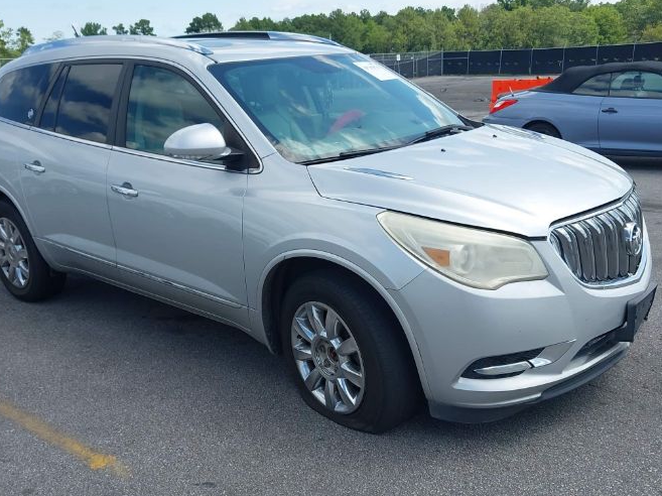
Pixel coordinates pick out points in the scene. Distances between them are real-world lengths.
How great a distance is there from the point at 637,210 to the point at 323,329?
174 centimetres

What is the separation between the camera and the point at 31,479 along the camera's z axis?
3354mm

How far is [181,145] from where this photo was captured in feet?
12.3

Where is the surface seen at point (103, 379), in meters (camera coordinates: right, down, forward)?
(-1.34, 0.78, 4.42)

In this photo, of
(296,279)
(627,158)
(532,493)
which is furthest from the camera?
(627,158)

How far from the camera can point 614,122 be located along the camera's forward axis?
34.1 ft

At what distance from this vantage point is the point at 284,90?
4.26 m

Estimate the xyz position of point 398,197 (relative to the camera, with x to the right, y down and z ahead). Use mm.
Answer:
(299, -225, 3369)

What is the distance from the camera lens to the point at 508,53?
46085 millimetres

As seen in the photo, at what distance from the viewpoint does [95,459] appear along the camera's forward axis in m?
3.50

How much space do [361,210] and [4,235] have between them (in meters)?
3.60

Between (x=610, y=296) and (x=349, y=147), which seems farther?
(x=349, y=147)

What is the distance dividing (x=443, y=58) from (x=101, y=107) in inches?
1826

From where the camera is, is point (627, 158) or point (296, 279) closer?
point (296, 279)

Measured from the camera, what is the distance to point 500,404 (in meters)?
3.26

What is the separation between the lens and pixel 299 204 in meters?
3.61

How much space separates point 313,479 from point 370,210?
1.21m

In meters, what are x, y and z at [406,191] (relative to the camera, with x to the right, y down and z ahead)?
(0.34, -0.25, 3.39)

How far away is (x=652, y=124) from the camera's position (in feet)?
33.3

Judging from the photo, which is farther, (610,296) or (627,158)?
(627,158)

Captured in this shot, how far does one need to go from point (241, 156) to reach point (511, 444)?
194 cm

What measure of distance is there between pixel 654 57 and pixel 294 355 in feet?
144

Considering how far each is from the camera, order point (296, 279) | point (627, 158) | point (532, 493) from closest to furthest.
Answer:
point (532, 493), point (296, 279), point (627, 158)
